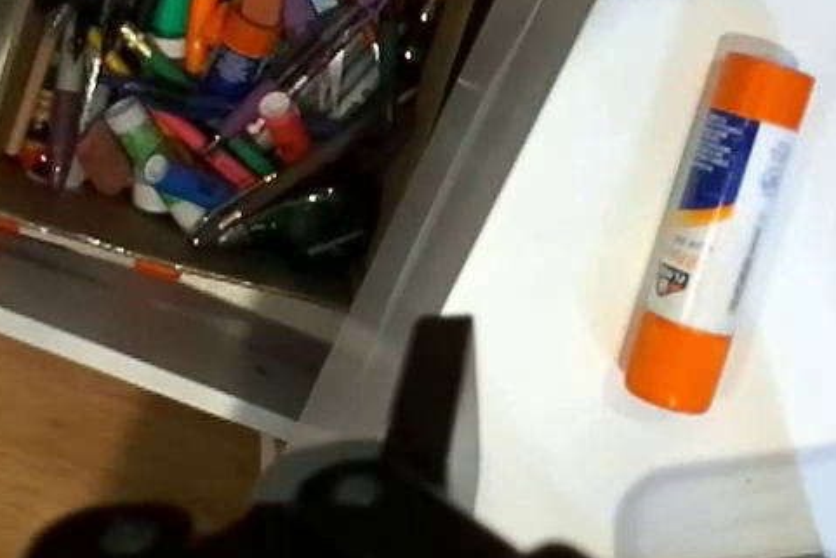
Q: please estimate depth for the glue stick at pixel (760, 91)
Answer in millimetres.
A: About 368 mm
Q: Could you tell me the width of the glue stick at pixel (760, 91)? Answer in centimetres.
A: About 2.9 cm
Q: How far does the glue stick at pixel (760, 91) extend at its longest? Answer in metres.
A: About 0.106 m
